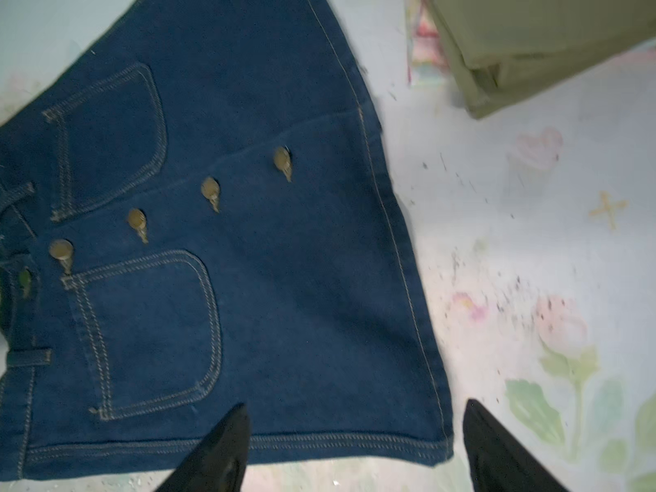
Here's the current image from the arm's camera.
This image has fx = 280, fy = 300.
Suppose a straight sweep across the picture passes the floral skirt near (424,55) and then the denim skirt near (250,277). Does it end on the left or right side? left
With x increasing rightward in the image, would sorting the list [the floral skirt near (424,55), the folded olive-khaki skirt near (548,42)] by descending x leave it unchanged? no
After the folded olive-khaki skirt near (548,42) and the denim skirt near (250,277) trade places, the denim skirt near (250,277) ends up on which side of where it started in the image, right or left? right
